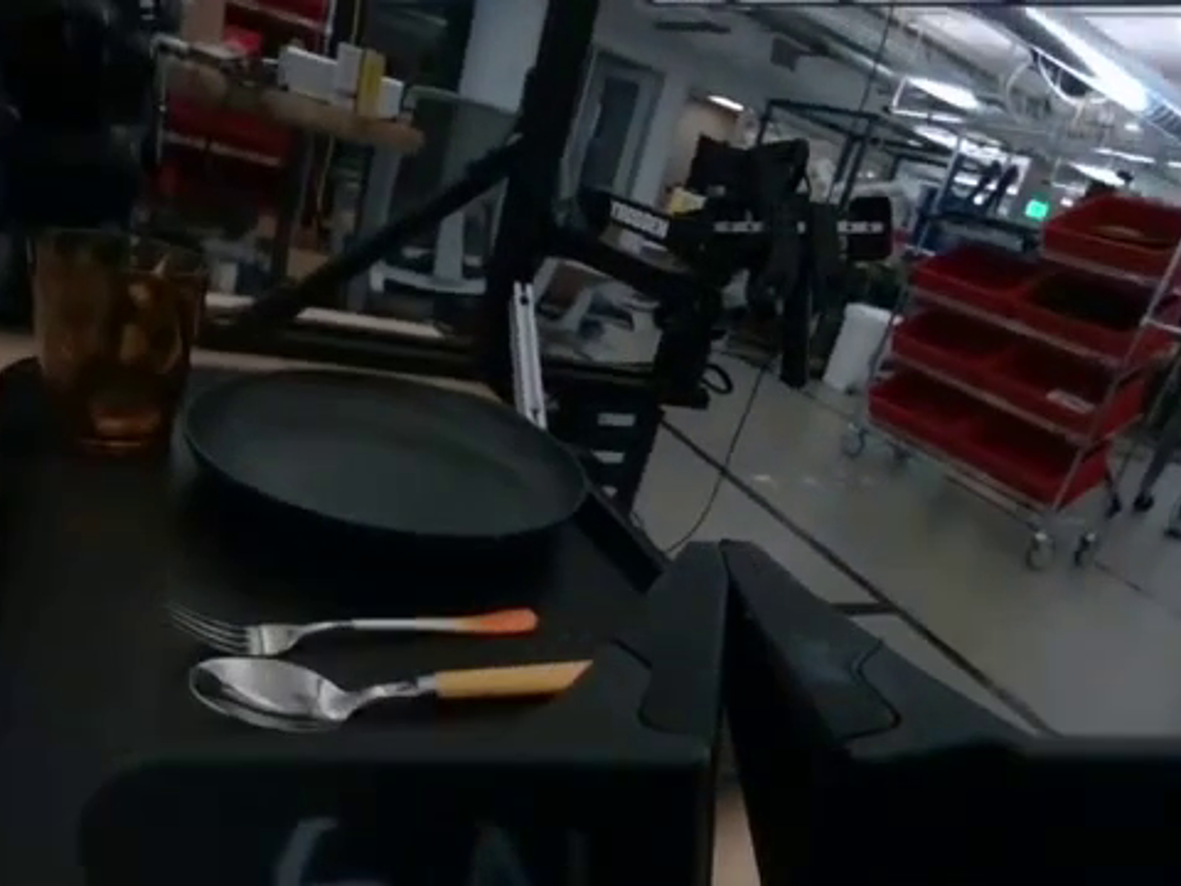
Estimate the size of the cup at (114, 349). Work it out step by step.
Real size ≈ 12.8 cm
Opposite edges: (107, 451), (124, 235)
Apparent size = sqrt((124 - 107)^2 + (451 - 235)^2) = 217 px
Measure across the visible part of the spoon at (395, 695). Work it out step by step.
Real size ≈ 13.3 cm
Opposite edges: (192, 692), (515, 697)
Apparent size = sqrt((515 - 192)^2 + (697 - 692)^2) = 323 px
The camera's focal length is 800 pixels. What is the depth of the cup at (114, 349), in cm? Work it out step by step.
Depth = focal length * real size / apparent size = 800 * 12.8 / 217 = 47.2 cm
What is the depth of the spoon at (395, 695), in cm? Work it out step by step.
Depth = focal length * real size / apparent size = 800 * 13.3 / 323 = 32.9 cm
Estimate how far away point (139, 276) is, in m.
0.440
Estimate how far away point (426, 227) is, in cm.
73.2
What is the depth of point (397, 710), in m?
0.342
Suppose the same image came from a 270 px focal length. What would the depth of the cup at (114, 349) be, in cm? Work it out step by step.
Depth = focal length * real size / apparent size = 270 * 12.8 / 217 = 15.9 cm
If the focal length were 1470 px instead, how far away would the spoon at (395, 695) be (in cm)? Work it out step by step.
Depth = focal length * real size / apparent size = 1470 * 13.3 / 323 = 60.5 cm
